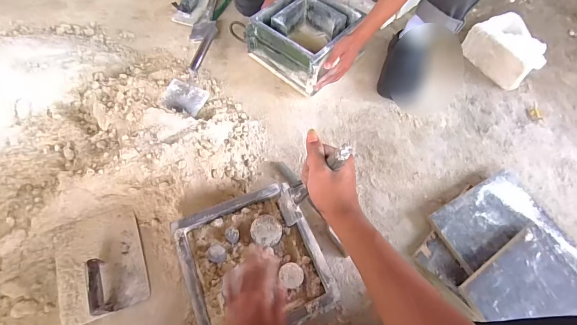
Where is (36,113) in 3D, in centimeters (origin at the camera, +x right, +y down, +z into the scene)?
(-58.8, -11.4, 76.4)

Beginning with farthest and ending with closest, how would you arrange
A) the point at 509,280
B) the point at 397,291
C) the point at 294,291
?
1. the point at 509,280
2. the point at 294,291
3. the point at 397,291

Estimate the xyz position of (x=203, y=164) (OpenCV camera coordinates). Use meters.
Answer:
(-0.187, 0.004, 0.734)

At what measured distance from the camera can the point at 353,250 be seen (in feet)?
1.29

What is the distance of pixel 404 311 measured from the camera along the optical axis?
0.34 meters

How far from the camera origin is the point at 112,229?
717mm

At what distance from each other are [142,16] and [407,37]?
816 mm

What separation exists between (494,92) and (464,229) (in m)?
0.44

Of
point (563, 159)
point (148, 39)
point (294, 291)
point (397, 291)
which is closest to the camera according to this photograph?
point (397, 291)

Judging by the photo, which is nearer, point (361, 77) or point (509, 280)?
point (509, 280)

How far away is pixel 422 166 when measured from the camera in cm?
82.4

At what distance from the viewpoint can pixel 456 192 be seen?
31.49 inches

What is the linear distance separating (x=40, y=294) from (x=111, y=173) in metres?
0.26

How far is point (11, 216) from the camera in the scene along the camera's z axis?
0.69 metres

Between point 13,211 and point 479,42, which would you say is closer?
point 13,211

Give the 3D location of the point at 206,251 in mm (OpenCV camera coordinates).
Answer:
(-151, 164, 619)

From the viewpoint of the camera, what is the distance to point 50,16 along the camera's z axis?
1024 mm

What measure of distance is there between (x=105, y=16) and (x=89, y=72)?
321mm

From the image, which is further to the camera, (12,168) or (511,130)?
(511,130)

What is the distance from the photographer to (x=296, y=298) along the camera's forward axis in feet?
1.94

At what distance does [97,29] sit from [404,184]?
3.297ft

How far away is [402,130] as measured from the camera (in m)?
0.86

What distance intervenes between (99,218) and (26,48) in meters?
0.45
